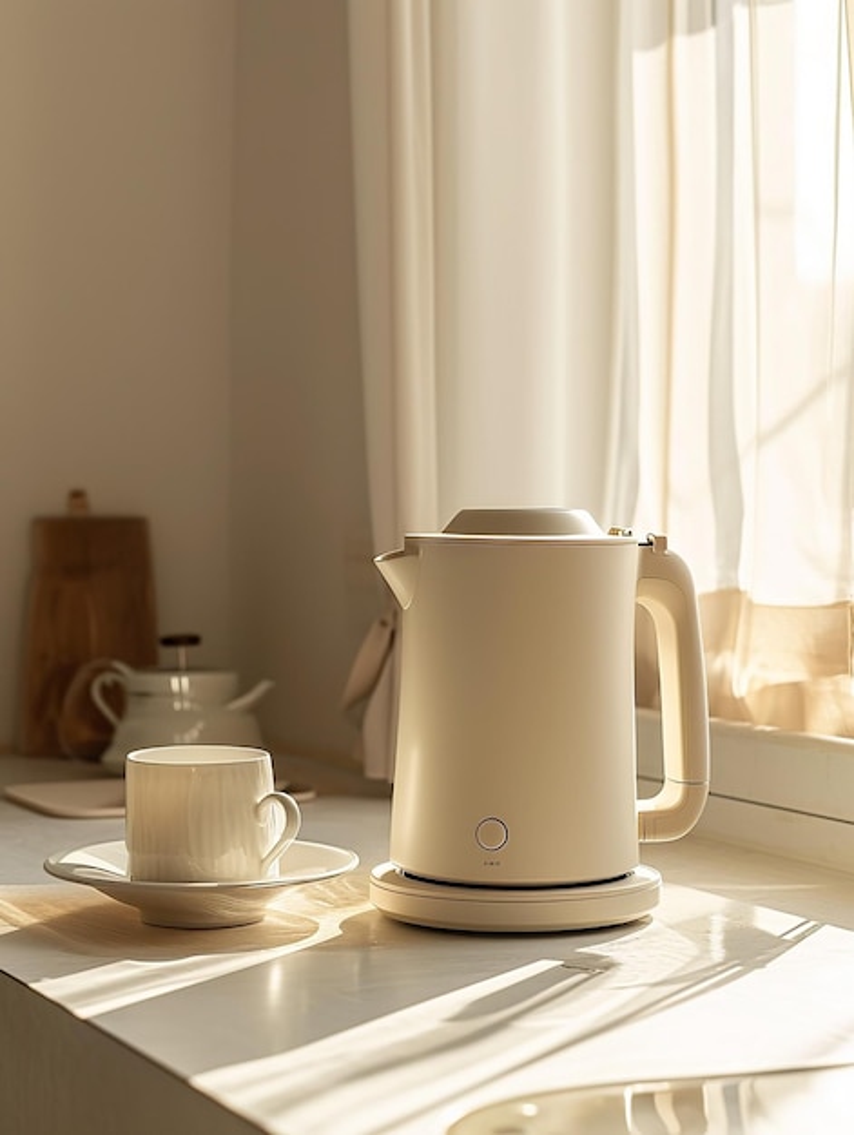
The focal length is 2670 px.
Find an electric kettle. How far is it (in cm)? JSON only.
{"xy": [537, 720], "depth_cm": 145.5}
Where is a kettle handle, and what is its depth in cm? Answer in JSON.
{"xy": [677, 695], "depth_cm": 152.4}
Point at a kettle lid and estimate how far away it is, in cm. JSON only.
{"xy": [524, 523], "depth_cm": 147.2}
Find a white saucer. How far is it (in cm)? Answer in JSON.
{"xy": [196, 894], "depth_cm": 144.0}
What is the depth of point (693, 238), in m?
1.834
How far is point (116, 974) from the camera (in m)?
1.376
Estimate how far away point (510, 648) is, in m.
1.453
